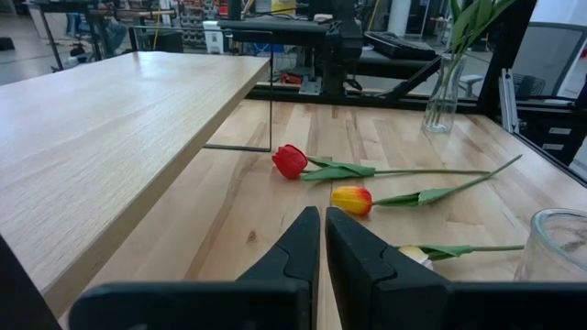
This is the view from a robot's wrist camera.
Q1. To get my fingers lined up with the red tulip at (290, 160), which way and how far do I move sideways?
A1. Left: 1.9 centimeters

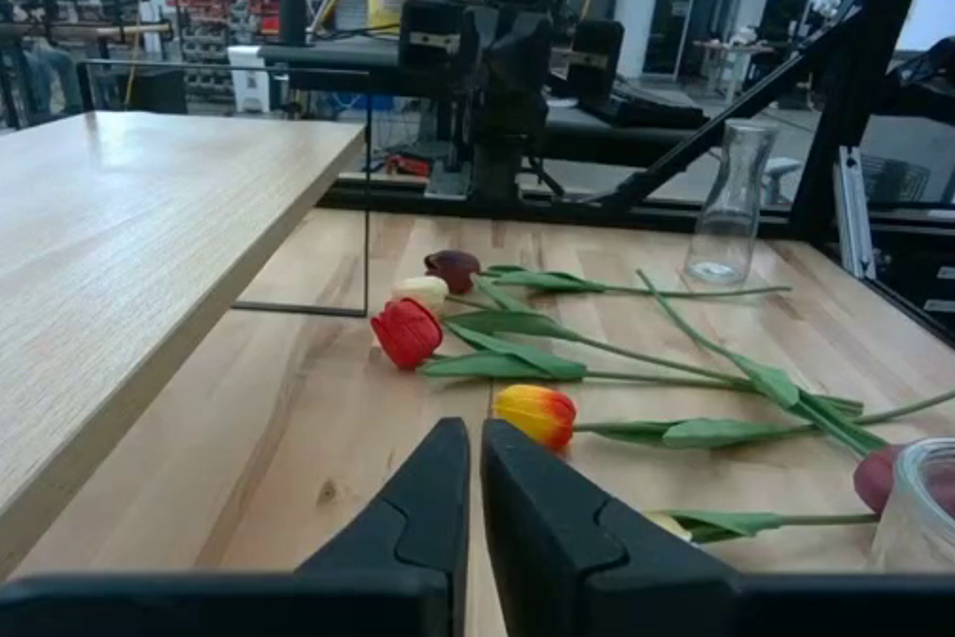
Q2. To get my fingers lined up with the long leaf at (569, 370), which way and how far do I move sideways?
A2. Right: 8.8 centimeters

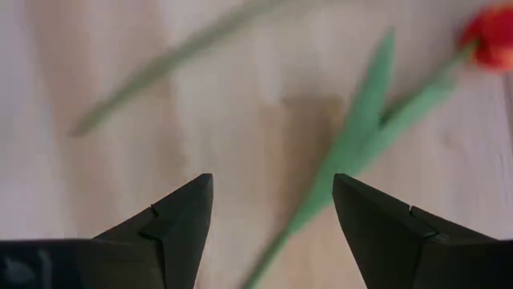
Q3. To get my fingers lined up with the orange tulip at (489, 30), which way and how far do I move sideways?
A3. Right: 10.6 centimeters

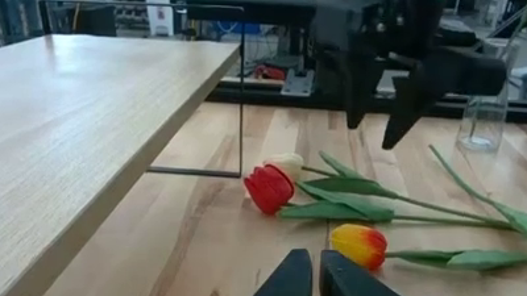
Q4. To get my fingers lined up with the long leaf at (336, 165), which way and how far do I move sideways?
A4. Right: 5.6 centimeters

